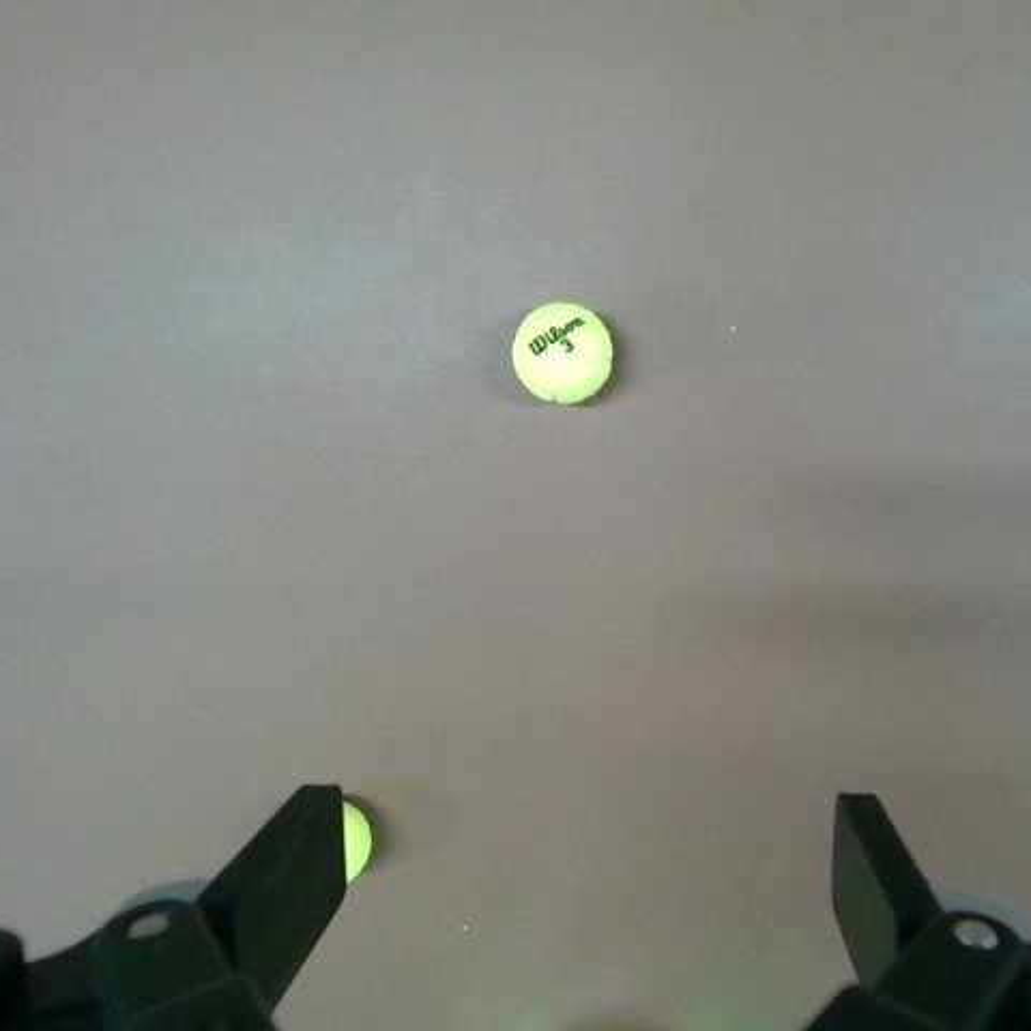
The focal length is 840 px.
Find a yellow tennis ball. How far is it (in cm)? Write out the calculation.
Pixel: (561, 349)
Edge pixels: (512, 353), (613, 353)
Apparent size = 613 - 512 = 101 px
Actual size ≈ 6.8 cm
Depth = focal length * actual size / apparent size = 840 * 6.8 / 101 = 56.6 cm
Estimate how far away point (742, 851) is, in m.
0.67
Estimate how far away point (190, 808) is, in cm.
67.5
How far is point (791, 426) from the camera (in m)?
0.62
